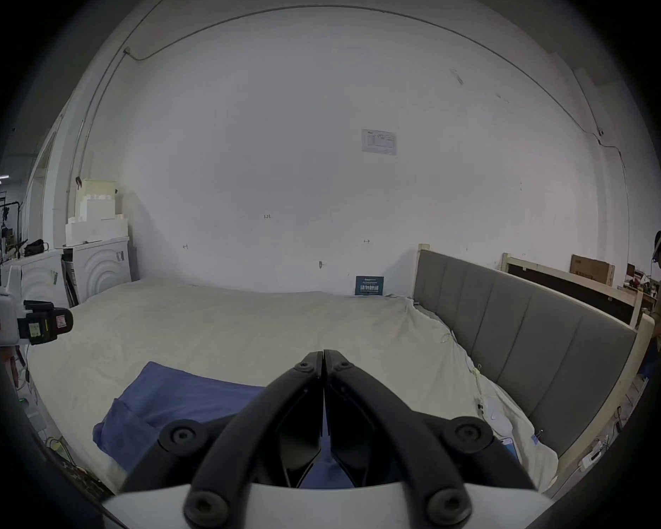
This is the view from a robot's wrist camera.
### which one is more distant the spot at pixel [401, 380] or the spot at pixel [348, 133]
spot at pixel [348, 133]

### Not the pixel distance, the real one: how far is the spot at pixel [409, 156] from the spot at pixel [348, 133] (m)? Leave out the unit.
0.414

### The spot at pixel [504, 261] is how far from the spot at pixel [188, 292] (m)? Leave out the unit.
2.254

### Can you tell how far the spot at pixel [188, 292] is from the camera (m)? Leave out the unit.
1.008

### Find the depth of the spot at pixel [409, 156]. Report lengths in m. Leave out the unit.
1.103

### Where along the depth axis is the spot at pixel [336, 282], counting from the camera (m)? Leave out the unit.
1.241

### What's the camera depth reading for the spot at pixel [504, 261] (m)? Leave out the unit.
1.201

